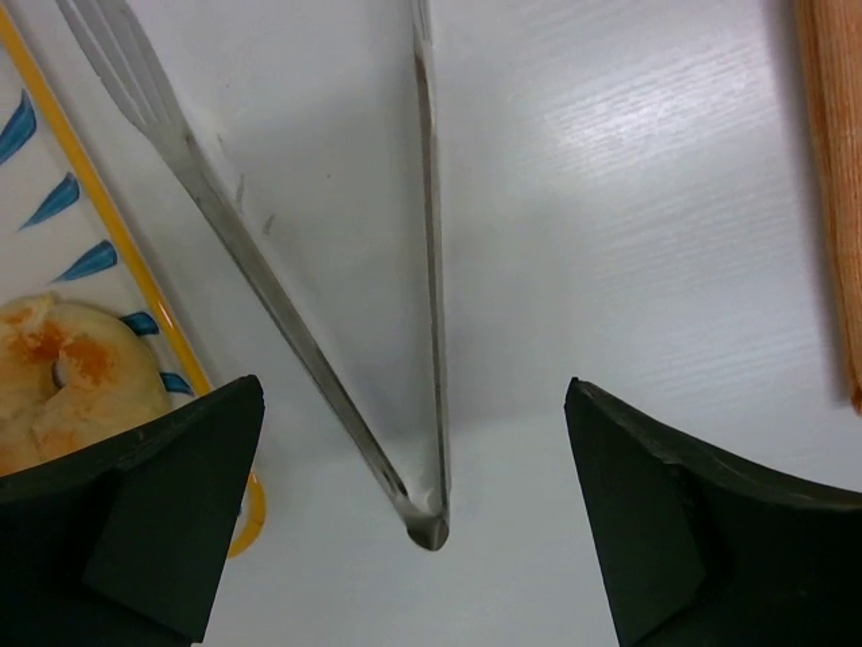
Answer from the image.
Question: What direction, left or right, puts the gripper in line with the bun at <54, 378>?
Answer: Left!

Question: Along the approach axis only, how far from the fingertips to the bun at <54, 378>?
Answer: The bun at <54, 378> is 61 millimeters ahead.

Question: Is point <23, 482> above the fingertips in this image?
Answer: No.

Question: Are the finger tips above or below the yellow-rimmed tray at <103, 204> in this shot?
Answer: The finger tips appear below the yellow-rimmed tray at <103, 204> in the shot.

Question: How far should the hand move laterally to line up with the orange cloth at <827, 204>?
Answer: Roughly 157 millimeters to the right for the orange cloth at <827, 204>.

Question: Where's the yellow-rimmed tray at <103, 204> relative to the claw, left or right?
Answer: Left, I think.

